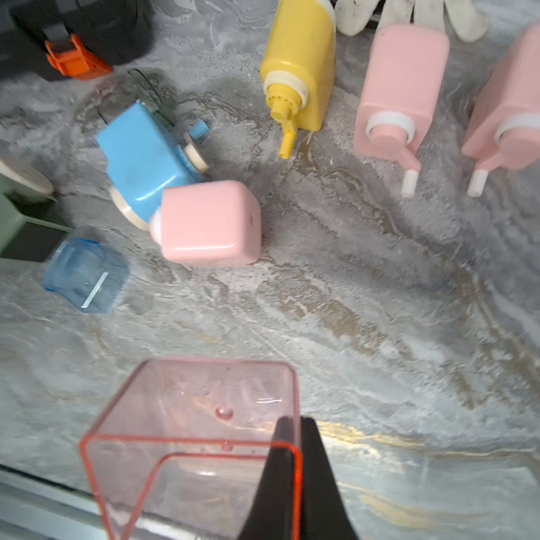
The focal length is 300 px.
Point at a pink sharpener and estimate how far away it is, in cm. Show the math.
Position in the image: (401, 91)
Opposite edges: (360, 99), (433, 115)
Span in pixels = √((433 − 360)² + (115 − 99)²) = 75 px
Actual span ≈ 5.2 cm
Distance from the camera = focal length × actual span ÷ span in pixels = 300 × 5.2 ÷ 75 = 20.8 cm
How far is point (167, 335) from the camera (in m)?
0.290
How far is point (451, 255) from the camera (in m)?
0.274
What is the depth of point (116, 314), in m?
0.297
